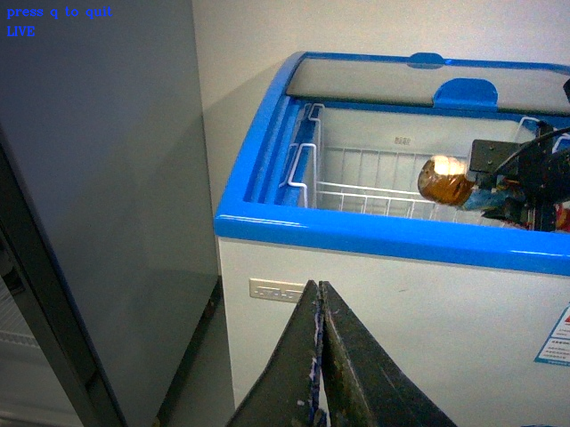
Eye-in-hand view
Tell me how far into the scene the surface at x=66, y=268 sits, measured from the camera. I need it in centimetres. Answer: Roughly 47.6 centimetres.
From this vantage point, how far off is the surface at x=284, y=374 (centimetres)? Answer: Maybe 6.5 centimetres.
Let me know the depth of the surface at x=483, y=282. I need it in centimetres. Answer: Roughly 29.5 centimetres.
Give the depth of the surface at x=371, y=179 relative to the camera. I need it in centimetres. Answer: Estimated at 82.5 centimetres.
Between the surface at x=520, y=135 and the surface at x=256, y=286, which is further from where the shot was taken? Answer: That would be the surface at x=520, y=135.
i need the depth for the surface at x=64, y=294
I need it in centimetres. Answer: The depth is 48.1 centimetres.
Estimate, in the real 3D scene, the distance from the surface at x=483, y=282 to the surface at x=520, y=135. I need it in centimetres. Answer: About 54.2 centimetres apart.
